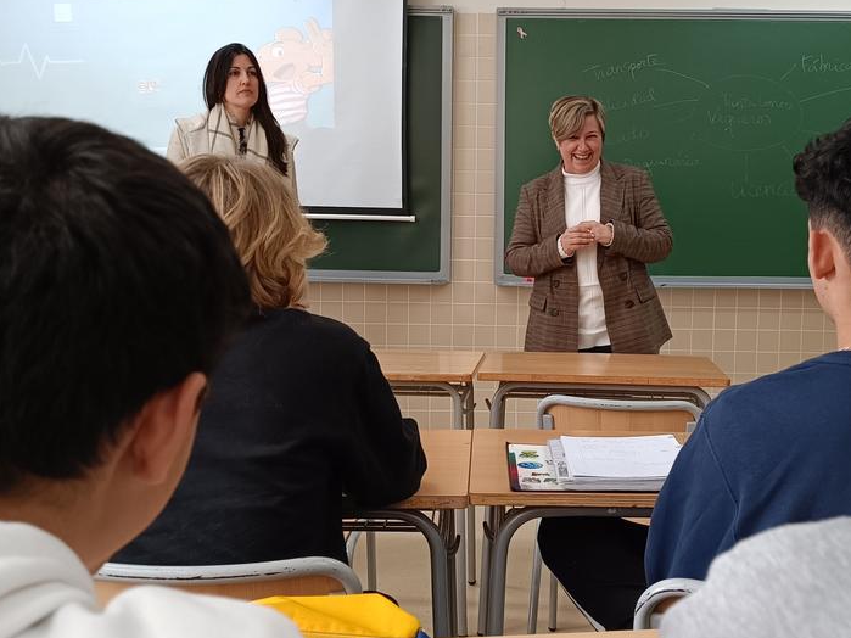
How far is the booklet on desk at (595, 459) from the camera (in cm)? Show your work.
Edges: (507, 460), (674, 460)
True span ≈ 37.8 cm
Span in the image = 674 - 507 = 167 px
Focal length ≈ 1080 px
Distance from the camera = focal length * true span / span in the image = 1080 * 37.8 / 167 = 244.5 cm
